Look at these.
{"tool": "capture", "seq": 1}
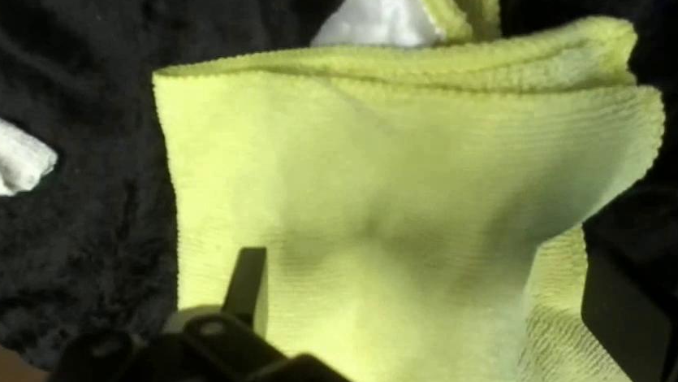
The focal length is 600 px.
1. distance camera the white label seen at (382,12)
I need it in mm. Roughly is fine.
About 141 mm.
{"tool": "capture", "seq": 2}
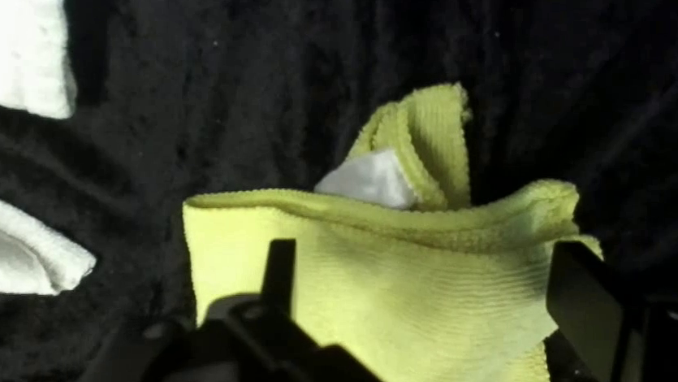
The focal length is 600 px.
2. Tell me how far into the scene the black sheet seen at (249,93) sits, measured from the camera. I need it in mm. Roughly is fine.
About 199 mm.
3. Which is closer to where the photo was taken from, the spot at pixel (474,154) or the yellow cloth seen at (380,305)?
The yellow cloth seen at (380,305).
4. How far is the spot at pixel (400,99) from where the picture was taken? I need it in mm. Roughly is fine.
About 193 mm.
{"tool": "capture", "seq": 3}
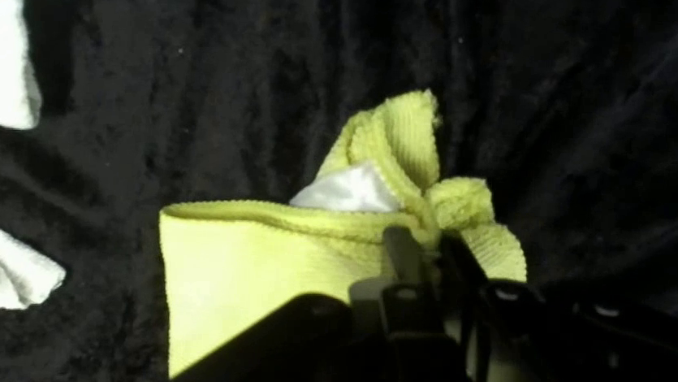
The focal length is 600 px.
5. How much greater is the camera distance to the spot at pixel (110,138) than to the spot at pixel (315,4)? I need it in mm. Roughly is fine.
About 27 mm.
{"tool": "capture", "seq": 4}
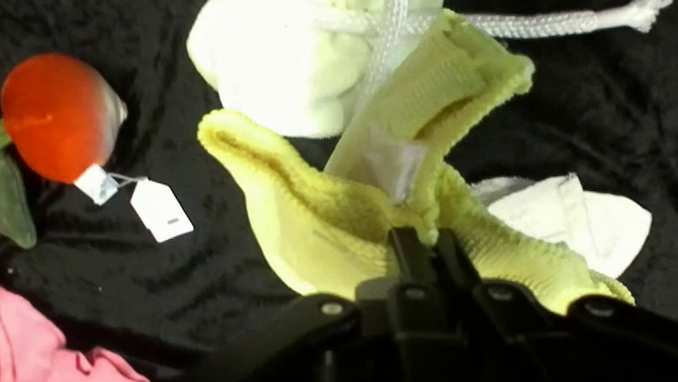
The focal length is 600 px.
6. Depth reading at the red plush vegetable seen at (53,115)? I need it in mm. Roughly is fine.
About 354 mm.
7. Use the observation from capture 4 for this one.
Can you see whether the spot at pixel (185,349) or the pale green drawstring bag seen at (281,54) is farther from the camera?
The spot at pixel (185,349).
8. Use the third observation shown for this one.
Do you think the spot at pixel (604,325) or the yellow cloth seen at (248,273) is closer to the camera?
The spot at pixel (604,325).
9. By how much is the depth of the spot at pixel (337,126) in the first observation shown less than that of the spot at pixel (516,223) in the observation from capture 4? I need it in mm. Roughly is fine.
269 mm.
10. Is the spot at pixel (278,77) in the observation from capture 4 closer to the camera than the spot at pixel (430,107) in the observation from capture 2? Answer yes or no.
No.
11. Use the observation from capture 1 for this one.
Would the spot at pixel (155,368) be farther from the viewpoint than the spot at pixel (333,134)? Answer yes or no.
No.
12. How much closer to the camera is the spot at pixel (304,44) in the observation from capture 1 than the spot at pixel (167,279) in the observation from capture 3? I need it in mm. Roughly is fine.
35 mm.
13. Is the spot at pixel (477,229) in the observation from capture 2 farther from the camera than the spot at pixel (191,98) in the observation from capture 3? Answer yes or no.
No.
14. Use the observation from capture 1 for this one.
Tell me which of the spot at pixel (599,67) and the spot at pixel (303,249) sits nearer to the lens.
The spot at pixel (599,67).
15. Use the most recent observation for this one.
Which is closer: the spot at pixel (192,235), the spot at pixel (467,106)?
The spot at pixel (467,106).
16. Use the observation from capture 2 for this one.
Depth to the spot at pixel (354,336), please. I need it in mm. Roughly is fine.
About 176 mm.
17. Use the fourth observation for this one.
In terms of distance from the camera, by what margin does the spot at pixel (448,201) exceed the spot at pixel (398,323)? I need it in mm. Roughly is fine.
About 69 mm.
